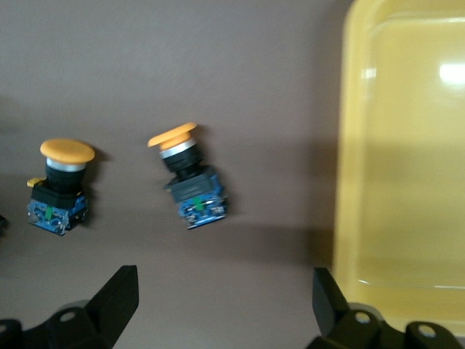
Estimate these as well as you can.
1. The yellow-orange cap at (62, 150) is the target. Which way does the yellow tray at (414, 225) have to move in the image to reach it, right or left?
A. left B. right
A
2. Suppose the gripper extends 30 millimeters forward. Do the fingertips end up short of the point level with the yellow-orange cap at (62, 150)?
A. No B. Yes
B
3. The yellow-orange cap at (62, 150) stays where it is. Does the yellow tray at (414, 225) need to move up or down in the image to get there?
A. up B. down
A
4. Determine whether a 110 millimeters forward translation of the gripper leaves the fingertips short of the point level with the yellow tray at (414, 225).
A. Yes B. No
B
